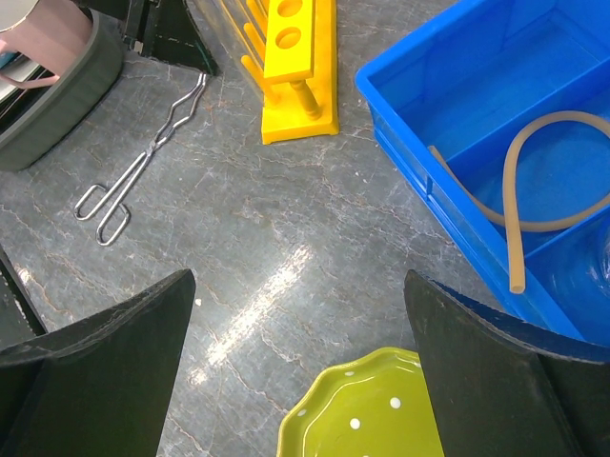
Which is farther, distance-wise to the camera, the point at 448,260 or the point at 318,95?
the point at 318,95

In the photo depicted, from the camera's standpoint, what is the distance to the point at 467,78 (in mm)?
337

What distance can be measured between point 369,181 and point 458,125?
0.092 meters

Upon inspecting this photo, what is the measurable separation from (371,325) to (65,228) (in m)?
0.365

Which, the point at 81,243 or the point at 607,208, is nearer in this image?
the point at 607,208

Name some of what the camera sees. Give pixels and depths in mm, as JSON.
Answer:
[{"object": "blue bin", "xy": [448, 76], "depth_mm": 323}]

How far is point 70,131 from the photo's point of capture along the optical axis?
474mm

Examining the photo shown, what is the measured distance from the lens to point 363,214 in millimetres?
334

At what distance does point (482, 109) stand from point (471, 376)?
0.298m

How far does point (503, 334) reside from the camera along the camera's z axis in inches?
3.26

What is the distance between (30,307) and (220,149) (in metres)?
0.280

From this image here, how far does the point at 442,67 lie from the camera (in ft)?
1.012

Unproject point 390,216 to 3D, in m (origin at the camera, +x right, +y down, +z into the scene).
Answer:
(0.076, -0.011, 0.327)

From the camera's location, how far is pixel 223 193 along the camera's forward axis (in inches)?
15.05

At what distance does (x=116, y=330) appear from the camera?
88 mm

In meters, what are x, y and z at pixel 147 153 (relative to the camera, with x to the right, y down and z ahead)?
(-0.179, -0.087, 0.426)

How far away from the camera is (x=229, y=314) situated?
0.344m

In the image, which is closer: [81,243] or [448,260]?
[448,260]
